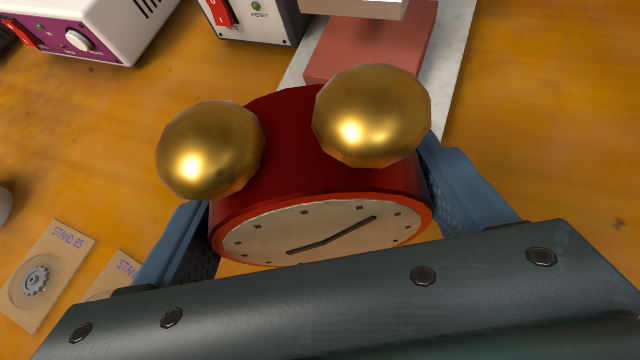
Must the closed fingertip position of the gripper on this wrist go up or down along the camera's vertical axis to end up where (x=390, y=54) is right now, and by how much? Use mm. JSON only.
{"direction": "up", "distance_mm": 92}

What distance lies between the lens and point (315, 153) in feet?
0.292

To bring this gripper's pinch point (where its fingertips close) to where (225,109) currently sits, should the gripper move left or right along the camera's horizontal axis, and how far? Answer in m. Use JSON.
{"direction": "left", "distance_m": 0.025}

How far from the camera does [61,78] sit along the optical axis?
38.1 cm

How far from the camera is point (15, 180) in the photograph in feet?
1.053

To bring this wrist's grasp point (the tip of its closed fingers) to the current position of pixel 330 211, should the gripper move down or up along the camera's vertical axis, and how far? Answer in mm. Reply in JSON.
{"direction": "down", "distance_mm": 18}

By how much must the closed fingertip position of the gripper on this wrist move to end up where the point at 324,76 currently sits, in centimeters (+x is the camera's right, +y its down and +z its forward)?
(0.5, -7.6, 10.3)

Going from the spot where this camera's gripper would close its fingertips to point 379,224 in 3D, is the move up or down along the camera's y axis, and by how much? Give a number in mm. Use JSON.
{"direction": "down", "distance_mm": 25}

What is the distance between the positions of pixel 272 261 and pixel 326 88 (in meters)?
0.082

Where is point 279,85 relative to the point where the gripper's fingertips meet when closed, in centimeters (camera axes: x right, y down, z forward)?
(-3.6, -7.8, 13.6)

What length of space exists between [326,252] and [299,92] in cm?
6.9

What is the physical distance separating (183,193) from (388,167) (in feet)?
0.192

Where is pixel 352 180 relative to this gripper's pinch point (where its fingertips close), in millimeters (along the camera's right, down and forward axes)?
(10, 9, -67)

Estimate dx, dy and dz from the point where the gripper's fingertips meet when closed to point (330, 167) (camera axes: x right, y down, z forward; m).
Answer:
(0.004, 0.005, -0.066)

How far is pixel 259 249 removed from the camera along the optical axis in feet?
0.391

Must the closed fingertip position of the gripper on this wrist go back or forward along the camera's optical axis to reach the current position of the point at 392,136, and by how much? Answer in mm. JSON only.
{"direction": "back", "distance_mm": 76}

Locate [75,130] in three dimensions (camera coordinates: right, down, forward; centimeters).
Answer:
(-26.2, -5.3, 33.6)

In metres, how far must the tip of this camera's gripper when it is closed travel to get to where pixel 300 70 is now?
0.168

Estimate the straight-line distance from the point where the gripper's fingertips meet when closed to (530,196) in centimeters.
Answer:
16.0

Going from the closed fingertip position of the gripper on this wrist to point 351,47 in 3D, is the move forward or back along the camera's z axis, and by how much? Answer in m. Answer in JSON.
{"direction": "forward", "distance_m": 0.111}
